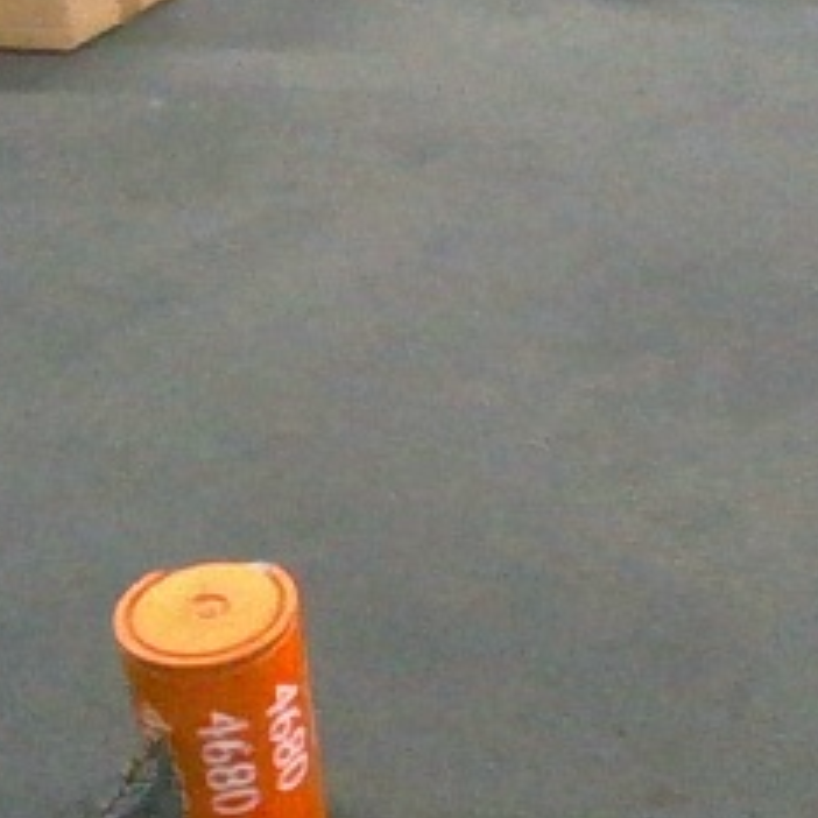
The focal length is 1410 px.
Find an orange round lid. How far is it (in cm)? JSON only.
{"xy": [201, 616], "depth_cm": 34.5}
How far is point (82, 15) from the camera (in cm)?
113.7
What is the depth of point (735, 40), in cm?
121.7
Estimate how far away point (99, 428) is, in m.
0.597
